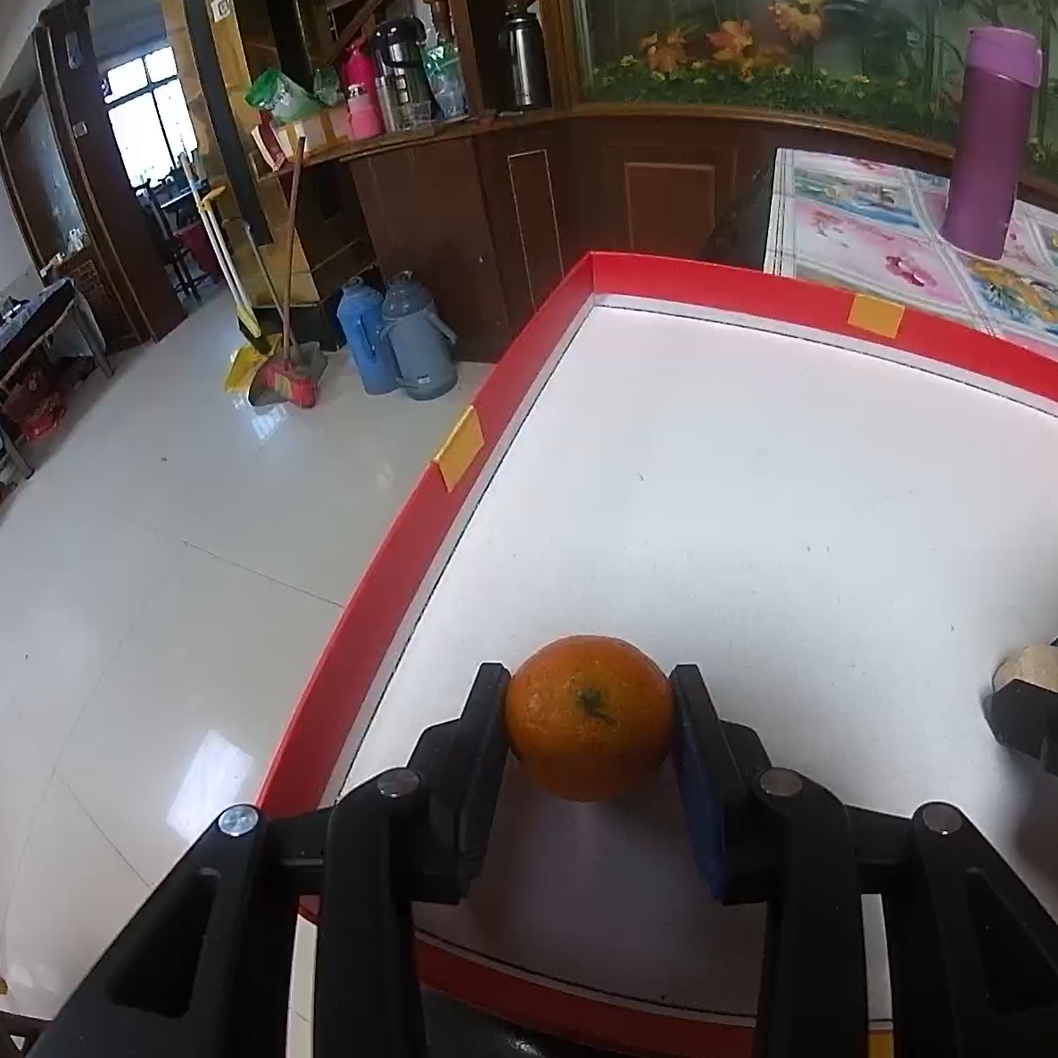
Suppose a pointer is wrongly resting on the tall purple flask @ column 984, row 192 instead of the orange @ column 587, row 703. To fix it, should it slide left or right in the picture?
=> Left.
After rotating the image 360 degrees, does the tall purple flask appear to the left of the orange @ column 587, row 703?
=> No.
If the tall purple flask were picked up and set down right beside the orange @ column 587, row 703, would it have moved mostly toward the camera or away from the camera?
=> Toward the camera.
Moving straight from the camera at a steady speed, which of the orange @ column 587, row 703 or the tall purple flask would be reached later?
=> The tall purple flask.
